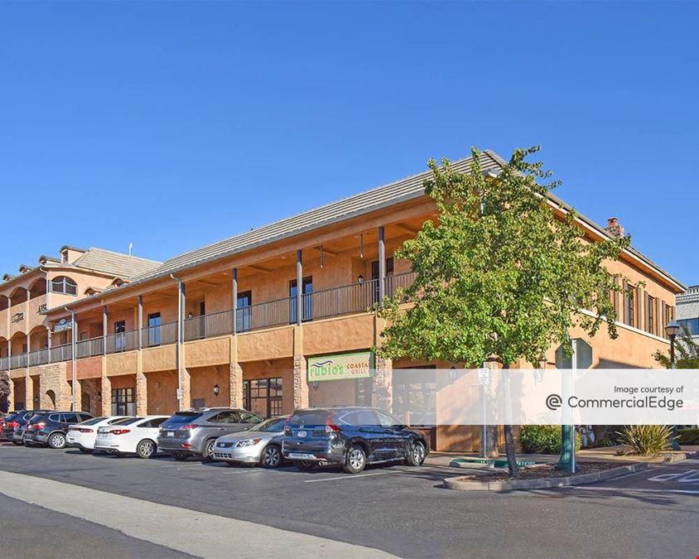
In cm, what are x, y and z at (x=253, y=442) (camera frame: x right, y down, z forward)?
(-246, 417, 1992)

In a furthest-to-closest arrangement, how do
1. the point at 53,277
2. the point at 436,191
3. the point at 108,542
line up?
the point at 53,277 > the point at 436,191 > the point at 108,542

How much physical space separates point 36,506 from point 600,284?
11533 mm

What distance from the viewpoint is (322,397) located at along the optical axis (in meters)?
29.6

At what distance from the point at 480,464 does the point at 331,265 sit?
12.5 meters

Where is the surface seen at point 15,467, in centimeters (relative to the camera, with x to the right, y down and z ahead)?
(-906, 509, 2114)

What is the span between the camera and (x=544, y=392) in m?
23.4

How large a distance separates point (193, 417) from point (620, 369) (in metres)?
15.3

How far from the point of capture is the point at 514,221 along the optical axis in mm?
15523

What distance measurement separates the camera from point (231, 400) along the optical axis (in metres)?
29.8

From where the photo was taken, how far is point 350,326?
24781 millimetres

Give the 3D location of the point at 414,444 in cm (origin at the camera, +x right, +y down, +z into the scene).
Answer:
(160, 407, 1925)

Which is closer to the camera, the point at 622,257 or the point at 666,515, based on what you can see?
the point at 666,515

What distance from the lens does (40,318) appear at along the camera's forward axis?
48969 millimetres

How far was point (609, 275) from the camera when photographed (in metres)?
16.3

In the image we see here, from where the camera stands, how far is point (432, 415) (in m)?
23.8

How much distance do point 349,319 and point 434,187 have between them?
332 inches

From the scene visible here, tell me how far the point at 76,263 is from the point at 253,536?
141 feet

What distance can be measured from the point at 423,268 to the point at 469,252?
3.60ft

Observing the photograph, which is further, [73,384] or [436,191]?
[73,384]

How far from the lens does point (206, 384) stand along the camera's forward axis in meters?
35.2

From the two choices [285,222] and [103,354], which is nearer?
[285,222]

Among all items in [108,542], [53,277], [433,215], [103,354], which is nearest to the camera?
[108,542]
